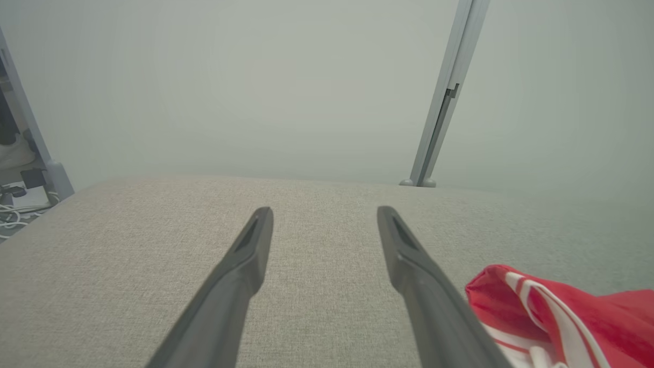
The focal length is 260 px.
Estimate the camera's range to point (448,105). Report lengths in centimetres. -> 67.7 centimetres
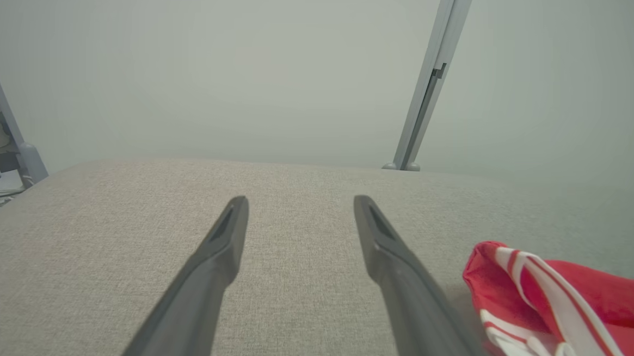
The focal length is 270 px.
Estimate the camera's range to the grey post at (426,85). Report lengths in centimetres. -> 66.4 centimetres
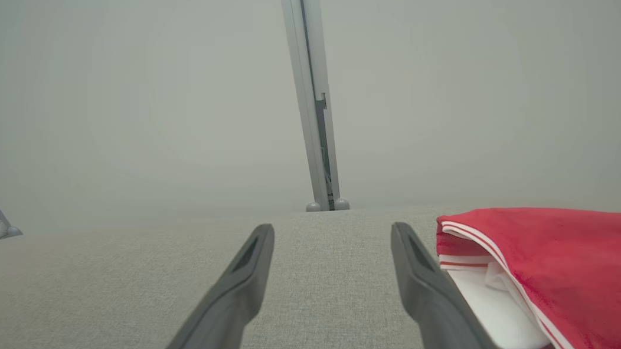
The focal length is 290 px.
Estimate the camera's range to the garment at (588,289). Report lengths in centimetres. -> 15.8 centimetres
